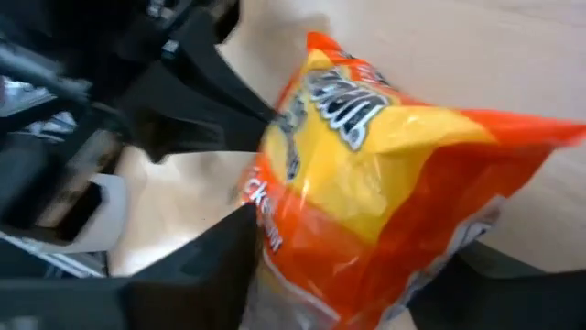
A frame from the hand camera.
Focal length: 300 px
How far does the packet sit from the gripper fingertips?
=> Distance from the claw tips to the packet is estimated at 5.1 centimetres.
